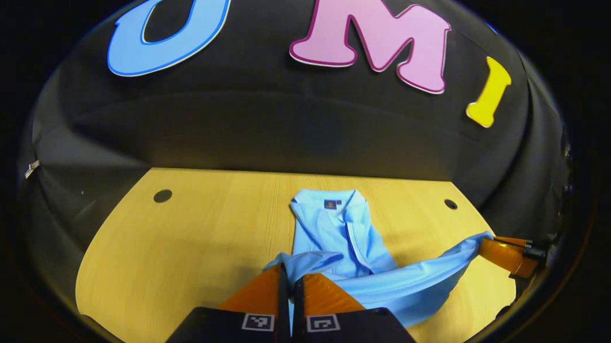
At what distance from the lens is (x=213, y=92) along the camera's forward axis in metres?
0.286

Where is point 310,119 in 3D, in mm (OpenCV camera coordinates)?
(10, -120, 362)

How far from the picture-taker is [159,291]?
0.165 metres

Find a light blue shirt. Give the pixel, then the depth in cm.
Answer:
[338,232], 32.6 cm

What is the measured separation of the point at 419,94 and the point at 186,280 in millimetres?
607

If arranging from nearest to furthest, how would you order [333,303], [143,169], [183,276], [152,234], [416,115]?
[333,303]
[183,276]
[152,234]
[416,115]
[143,169]

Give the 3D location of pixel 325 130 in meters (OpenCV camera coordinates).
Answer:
(0.043, -0.101, 0.386)

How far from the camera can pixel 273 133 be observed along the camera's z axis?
1.266 feet

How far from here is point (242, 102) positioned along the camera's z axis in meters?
0.314

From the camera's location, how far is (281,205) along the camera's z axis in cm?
41.1

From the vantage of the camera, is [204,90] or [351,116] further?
[351,116]

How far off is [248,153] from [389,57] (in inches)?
15.60

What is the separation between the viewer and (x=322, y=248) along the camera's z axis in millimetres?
295

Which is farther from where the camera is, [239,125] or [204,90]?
[239,125]

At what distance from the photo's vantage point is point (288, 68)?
0.903 ft

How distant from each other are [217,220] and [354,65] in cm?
43.5

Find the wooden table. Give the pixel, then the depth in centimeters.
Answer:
[184, 244], 26.9 centimeters

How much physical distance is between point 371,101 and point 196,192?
1.534 ft

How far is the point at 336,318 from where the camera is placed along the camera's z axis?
2.27 inches
